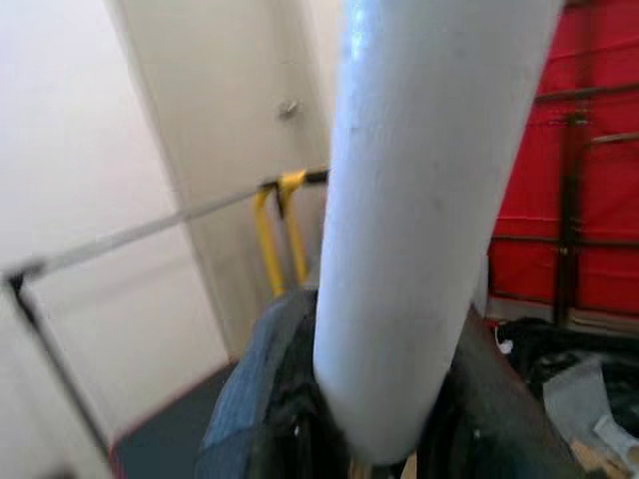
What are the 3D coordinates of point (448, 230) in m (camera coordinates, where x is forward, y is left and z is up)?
(0.055, -0.018, 0.001)

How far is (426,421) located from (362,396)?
0.046 ft

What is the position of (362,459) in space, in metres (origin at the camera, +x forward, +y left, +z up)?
(0.066, -0.007, -0.037)

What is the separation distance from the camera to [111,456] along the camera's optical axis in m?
0.753

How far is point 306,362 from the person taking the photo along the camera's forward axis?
6.6 cm

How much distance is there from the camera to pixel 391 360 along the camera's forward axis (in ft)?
0.190

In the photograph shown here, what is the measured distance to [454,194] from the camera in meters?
0.053

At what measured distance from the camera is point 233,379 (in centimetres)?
6.4

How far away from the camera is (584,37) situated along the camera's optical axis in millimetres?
918

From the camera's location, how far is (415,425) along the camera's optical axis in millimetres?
64

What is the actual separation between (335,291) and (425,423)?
2.8 cm

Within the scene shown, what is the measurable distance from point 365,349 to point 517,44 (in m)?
0.044

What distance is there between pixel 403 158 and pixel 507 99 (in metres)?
0.014

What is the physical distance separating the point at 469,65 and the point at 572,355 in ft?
3.698

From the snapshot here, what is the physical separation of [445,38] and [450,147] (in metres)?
0.013

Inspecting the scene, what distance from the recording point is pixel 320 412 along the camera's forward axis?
0.064 m

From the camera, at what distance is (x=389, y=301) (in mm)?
56

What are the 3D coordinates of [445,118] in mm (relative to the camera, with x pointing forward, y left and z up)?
(50, -16, 14)
